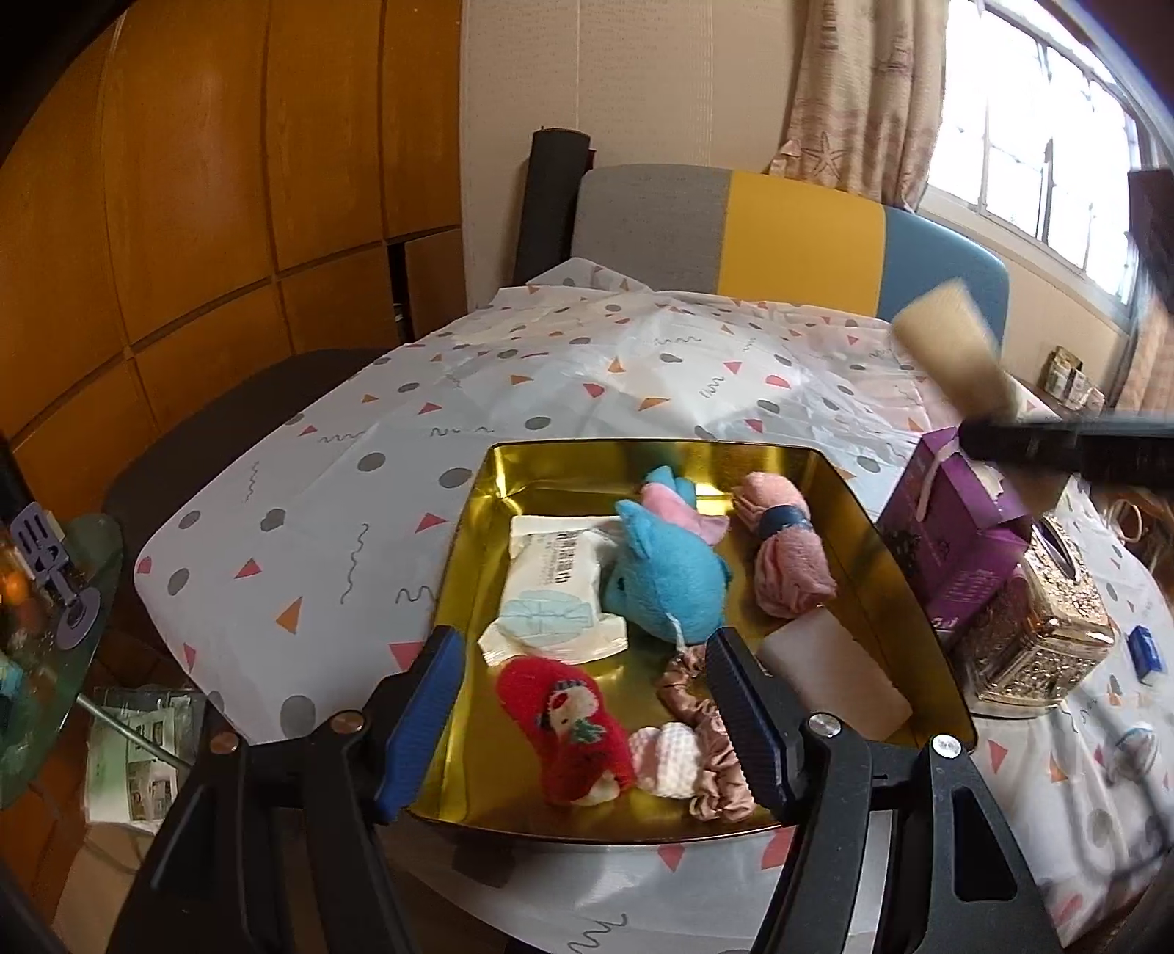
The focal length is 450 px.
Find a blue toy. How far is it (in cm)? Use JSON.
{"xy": [666, 584], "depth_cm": 22.3}
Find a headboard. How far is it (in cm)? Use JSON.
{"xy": [752, 236], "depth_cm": 82.9}
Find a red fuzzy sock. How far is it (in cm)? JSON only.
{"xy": [552, 700], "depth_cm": 20.3}
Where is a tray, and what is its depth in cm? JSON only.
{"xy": [483, 776], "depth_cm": 19.7}
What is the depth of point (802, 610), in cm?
25.9
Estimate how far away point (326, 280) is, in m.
0.85
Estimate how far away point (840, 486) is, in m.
0.31
